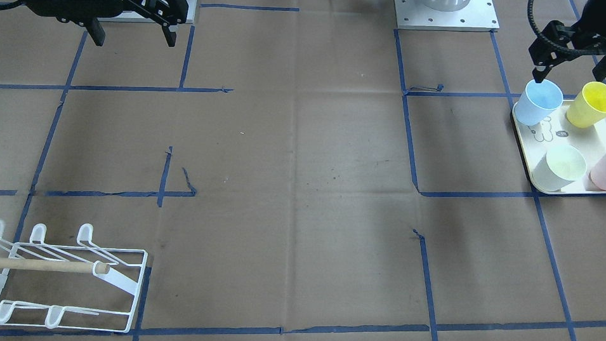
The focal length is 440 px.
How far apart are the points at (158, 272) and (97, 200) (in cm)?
18.9
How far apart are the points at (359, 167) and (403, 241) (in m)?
0.169
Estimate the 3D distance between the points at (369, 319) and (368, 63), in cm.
55.1
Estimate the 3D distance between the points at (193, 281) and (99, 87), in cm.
47.7
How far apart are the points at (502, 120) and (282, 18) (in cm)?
56.5
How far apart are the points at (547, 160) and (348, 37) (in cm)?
51.0
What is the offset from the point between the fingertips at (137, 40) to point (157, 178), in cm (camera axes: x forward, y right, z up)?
27.9, -8.1, -21.2
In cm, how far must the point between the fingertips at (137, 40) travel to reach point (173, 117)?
36.8
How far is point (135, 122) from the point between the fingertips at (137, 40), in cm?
38.0
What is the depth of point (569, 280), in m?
0.798
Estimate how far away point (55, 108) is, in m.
0.922
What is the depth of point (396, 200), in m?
0.860
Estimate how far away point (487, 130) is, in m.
0.946
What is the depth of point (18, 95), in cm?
93.8
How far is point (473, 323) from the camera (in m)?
0.752
